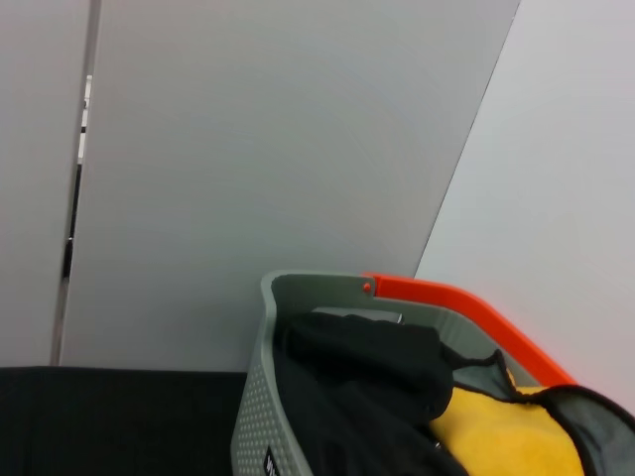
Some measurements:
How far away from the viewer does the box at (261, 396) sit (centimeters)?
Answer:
Approximately 52.0 centimeters.
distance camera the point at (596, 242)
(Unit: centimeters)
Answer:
Around 54.7 centimeters.
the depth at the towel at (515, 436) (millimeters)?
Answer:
It's about 500 millimeters away.
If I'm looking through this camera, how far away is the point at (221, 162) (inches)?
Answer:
Close to 24.7 inches.
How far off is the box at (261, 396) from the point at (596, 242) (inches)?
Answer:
Straight line: 13.0 inches.
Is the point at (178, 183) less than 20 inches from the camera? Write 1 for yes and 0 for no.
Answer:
0
